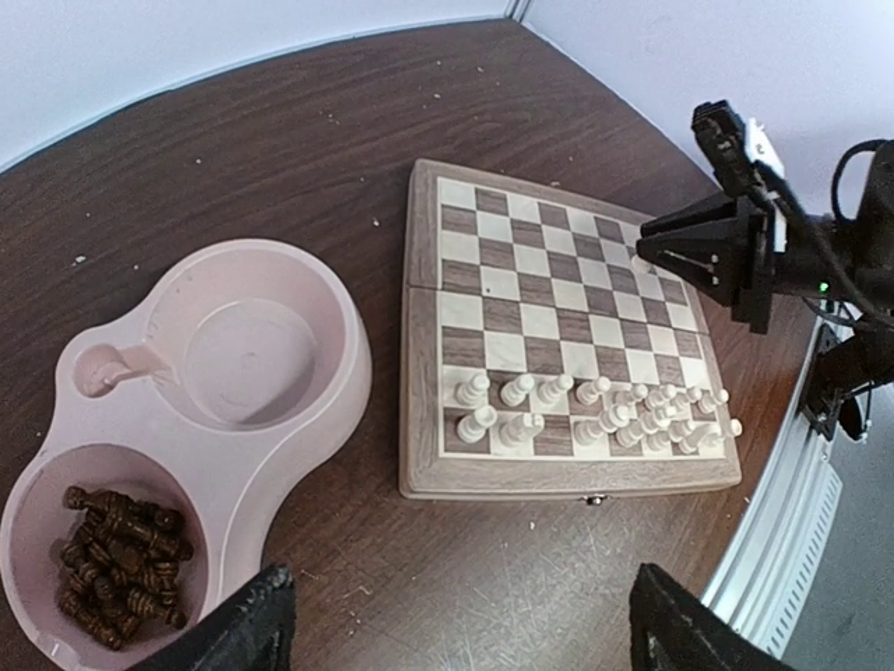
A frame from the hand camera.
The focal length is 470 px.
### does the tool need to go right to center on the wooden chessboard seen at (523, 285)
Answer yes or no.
yes

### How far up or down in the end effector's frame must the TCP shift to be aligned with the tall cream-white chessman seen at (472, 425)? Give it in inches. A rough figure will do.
Shift 3 in down.

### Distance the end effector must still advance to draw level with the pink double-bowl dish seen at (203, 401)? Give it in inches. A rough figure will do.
About 6 in.

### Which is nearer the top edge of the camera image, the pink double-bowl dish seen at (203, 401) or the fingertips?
The pink double-bowl dish seen at (203, 401) is nearer the top of the camera image than the fingertips.

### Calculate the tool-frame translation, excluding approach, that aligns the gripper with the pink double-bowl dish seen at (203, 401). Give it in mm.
Shift 164 mm to the left and 53 mm down.

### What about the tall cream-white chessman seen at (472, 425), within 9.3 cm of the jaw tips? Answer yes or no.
no

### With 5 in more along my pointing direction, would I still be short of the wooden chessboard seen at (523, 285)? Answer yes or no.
yes

